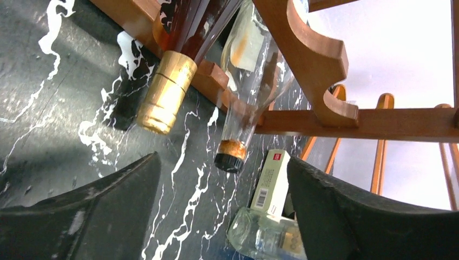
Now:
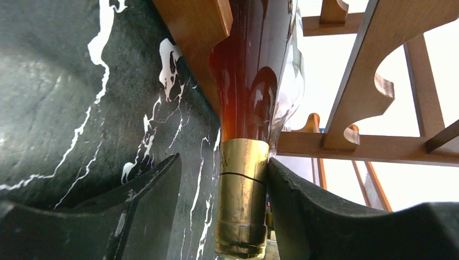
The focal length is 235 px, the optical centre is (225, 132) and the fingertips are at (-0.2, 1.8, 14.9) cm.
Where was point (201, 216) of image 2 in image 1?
[189, 180]
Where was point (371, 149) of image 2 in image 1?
[379, 124]
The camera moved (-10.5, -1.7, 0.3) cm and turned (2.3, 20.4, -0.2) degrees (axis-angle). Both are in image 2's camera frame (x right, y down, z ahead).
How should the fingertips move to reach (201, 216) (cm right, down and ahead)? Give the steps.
In image 1: (189, 180)
Lens distortion: small
Corrected for the turn = (189, 180) rotated by (-2.3, -20.4, 0.2) degrees = (93, 197)
Shift in x = 93 - 201 = -108 px
Pixels from centre = 93 - 225 = -132 px
Depth = (focal length * move right - pixels from centre * move ahead) / shift = (235 * (-10.5) - (-132) * 0.3) / (-108) = (-2467.5 - (-39.6)) / (-108) = -2427.9 / (-108) = 22.5 cm
Right of the camera ~ -2.3 cm
Down from the camera ~ 8.2 cm
Offset = (right, down, depth) - fingertips = (-2.3, 8.2, 22.5) - (-0.2, 1.8, 14.9) = (-2.1, 6.4, 7.6) cm
Between the fingers? no
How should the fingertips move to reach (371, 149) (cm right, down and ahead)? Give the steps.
In image 1: (379, 124)
Lens distortion: small
Corrected for the turn = (379, 124) rotated by (-2.3, -20.4, 0.2) degrees = (279, 134)
Shift in x = 279 - 371 = -92 px
Pixels from centre = 279 - 225 = 54 px
Depth = (focal length * move right - pixels from centre * move ahead) / shift = (235 * (-10.5) - 54 * 0.3) / (-92) = (-2467.5 - 16.2) / (-92) = -2483.7 / (-92) = 27.0 cm
Right of the camera ~ 17.0 cm
Down from the camera ~ 2.0 cm
Offset = (right, down, depth) - fingertips = (17.0, 2.0, 27.0) - (-0.2, 1.8, 14.9) = (17.2, 0.2, 12.1) cm
Between the fingers? no
